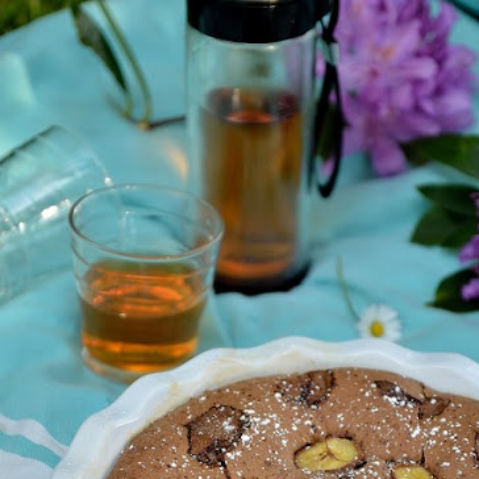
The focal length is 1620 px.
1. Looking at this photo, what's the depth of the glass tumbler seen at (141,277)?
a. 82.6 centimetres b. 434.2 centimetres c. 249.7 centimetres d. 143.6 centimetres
a.
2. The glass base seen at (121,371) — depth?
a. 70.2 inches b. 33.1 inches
b.
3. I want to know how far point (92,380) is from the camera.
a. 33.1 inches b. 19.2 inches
a.
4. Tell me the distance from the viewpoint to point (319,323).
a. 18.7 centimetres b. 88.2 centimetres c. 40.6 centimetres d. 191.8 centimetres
b.
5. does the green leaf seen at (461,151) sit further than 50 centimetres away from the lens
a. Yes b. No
a.
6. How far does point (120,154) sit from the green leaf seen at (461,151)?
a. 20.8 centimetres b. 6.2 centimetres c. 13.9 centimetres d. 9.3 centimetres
a.
